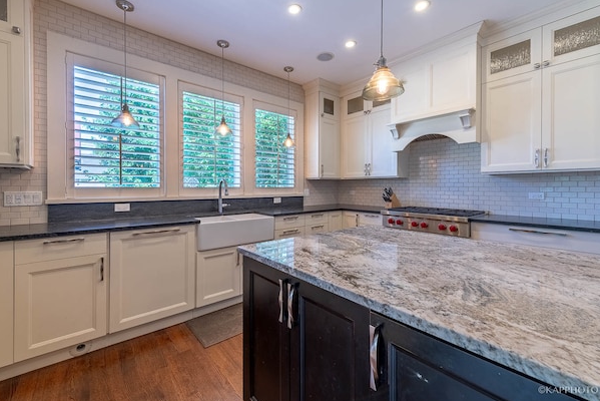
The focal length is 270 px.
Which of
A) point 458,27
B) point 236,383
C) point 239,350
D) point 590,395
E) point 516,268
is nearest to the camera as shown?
point 590,395

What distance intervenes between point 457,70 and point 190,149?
119 inches

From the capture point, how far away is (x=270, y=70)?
3678 mm

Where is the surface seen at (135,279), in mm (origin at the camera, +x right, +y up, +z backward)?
(-1372, -655, -2270)

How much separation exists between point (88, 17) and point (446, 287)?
137 inches

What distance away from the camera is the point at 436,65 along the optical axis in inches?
118

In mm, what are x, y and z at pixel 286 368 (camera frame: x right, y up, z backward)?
(-56, -740, -1207)

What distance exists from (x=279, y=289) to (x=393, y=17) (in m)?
2.66

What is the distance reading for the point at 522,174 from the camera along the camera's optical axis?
2847 mm

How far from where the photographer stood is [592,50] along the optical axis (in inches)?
87.3

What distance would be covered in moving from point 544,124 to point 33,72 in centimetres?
446

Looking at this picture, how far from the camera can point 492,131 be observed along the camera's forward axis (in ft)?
9.06

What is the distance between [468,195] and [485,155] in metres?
0.60

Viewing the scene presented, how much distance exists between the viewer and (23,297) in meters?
1.83

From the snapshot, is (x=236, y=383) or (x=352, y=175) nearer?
(x=236, y=383)

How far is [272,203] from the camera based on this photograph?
390cm

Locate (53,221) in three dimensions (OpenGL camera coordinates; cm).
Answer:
(-211, -17, -232)

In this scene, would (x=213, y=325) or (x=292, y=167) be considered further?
(x=292, y=167)

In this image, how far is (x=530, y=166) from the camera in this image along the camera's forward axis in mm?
2542

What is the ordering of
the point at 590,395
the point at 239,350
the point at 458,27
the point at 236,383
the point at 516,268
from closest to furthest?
the point at 590,395, the point at 516,268, the point at 236,383, the point at 239,350, the point at 458,27

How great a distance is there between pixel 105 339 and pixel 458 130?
3.86 meters

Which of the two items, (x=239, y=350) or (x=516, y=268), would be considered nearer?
(x=516, y=268)

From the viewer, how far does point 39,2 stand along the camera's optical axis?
2248 mm
